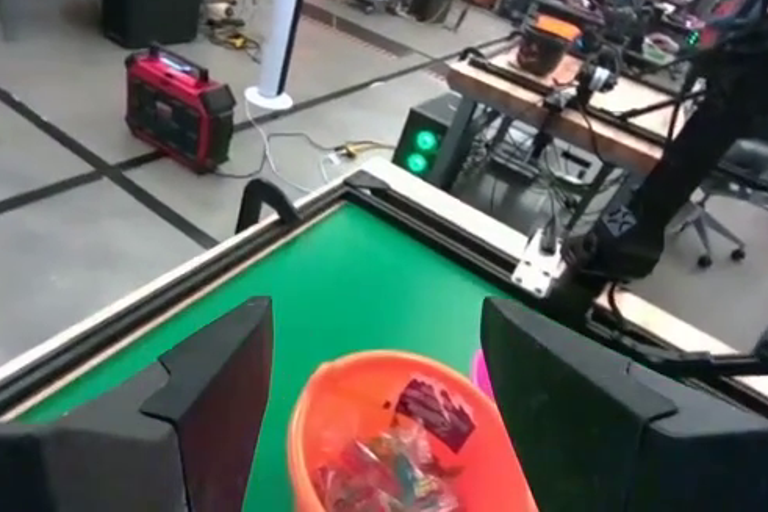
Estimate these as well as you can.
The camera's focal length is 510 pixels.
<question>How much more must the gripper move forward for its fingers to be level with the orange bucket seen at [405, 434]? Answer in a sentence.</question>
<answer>The axial distance from the jaws to the orange bucket seen at [405, 434] is 21.9 centimetres.</answer>
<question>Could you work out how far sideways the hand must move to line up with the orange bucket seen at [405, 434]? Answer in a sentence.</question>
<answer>The left/right gap between the gripper fingers and the orange bucket seen at [405, 434] measures 4.2 centimetres to the right.</answer>
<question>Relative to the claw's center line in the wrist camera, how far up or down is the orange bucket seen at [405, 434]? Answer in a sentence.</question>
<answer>The up/down offset of the orange bucket seen at [405, 434] from the tool axis, in the gripper frame, is 22.4 centimetres down.</answer>
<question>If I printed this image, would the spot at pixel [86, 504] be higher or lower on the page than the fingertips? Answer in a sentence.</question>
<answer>The spot at pixel [86, 504] is lower in the image.</answer>
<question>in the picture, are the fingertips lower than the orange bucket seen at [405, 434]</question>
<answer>No.</answer>
